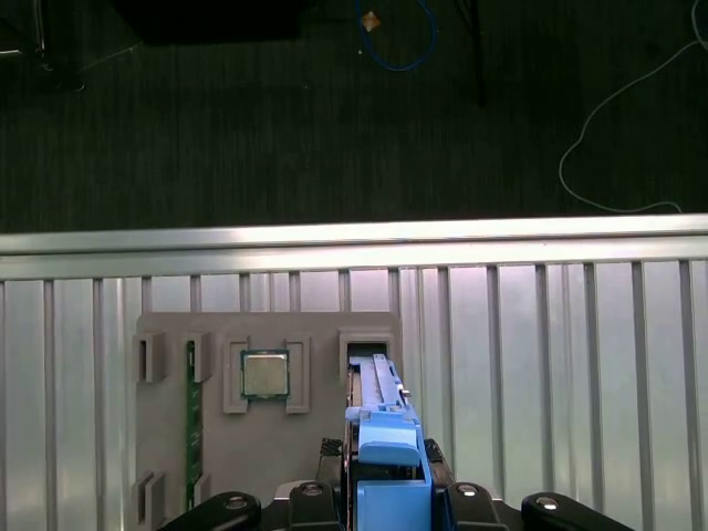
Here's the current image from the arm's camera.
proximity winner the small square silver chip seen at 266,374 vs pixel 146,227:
small square silver chip seen at 266,374
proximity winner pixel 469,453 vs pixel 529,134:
pixel 469,453
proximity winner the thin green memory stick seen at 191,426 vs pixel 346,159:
thin green memory stick seen at 191,426
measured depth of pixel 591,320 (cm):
35.1
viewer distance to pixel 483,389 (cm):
34.8
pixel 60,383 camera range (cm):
34.4
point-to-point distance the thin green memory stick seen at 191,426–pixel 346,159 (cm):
94.0
